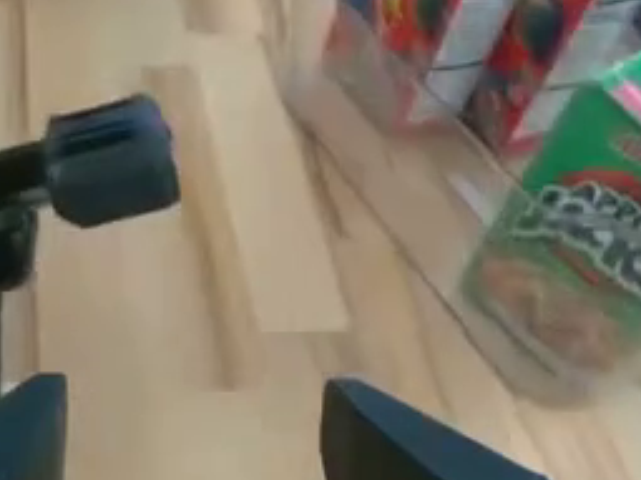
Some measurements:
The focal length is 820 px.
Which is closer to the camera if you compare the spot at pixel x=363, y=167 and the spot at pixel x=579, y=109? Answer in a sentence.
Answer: Of the spot at pixel x=363, y=167 and the spot at pixel x=579, y=109, the one in front from the camera's view is the spot at pixel x=579, y=109.
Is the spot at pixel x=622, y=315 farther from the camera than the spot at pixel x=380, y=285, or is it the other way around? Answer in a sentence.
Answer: Between the spot at pixel x=622, y=315 and the spot at pixel x=380, y=285, the greater distance from the camera belongs to the spot at pixel x=380, y=285.
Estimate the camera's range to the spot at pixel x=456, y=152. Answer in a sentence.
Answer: From the lens, the spot at pixel x=456, y=152 is about 16.7 inches away.
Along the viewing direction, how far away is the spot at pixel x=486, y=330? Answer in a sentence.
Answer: From the viewpoint of this photo, the spot at pixel x=486, y=330 is 14.8 inches away.
